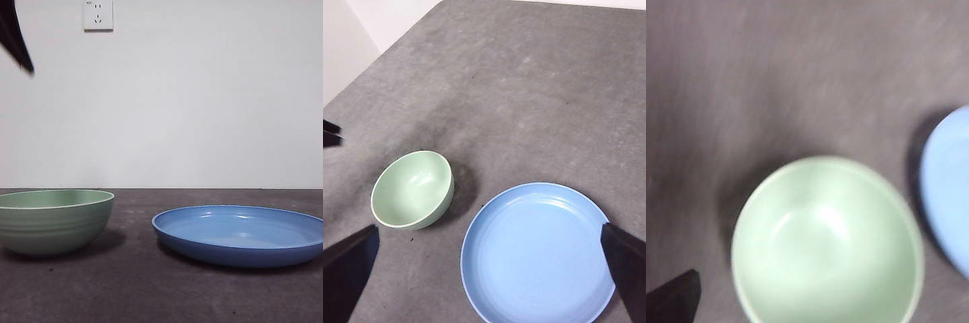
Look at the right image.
Suppose you drive the end effector forward by 0.21 metres. Would you still come up short of the bowl at <827, 260>?
no
Tell me which way, left or right, the TCP should go for the bowl at <827, 260>.
left
